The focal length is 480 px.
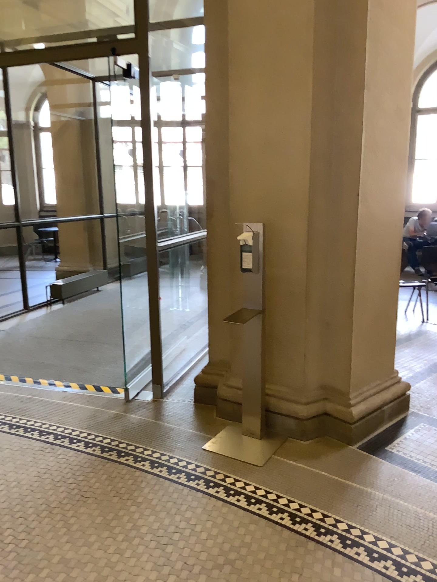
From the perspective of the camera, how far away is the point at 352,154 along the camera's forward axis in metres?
2.75

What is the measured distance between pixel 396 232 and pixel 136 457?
2.16 m

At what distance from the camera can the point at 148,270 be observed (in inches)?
134

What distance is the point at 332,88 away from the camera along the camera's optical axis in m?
2.76

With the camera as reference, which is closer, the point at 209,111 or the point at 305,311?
the point at 305,311

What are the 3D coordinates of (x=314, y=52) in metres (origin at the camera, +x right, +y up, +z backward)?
(0.53, 1.32, -2.70)

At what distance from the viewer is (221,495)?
2.45m

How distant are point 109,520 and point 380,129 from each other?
101 inches

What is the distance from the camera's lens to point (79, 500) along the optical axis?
2432 millimetres

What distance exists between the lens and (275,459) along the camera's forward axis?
2775 millimetres

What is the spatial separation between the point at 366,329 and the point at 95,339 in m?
2.90

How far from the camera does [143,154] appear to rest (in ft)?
11.0

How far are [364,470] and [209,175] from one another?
6.97 feet

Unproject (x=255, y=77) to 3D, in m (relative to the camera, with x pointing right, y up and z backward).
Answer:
(0.21, 1.25, -2.85)

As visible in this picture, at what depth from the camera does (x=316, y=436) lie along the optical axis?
3.00 meters

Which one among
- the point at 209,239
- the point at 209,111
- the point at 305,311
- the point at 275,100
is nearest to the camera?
the point at 275,100

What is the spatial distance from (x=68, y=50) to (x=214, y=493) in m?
2.98

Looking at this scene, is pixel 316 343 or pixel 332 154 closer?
pixel 332 154

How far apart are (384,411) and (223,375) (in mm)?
1117

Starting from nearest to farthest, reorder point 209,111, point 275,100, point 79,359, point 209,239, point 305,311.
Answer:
1. point 275,100
2. point 305,311
3. point 209,111
4. point 209,239
5. point 79,359

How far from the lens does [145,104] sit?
127 inches

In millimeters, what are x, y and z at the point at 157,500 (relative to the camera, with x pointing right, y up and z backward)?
(-312, -1058, -2426)

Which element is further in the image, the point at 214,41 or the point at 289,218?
the point at 214,41
